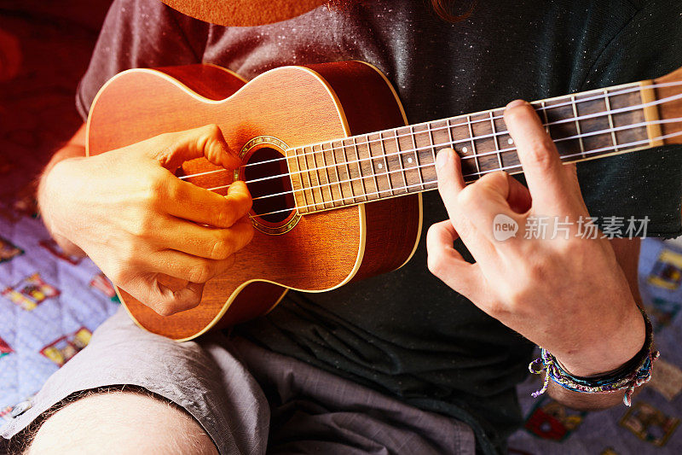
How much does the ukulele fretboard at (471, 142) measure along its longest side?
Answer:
0.23 metres end to end.
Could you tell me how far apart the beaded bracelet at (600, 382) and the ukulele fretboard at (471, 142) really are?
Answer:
roughly 0.17 metres
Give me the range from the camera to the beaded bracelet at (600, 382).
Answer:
Somewhere near 0.49 metres.
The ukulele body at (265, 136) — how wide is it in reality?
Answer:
roughly 0.23 metres
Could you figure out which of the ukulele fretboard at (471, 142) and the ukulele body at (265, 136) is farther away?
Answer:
That would be the ukulele body.
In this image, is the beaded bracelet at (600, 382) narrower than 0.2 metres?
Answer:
yes
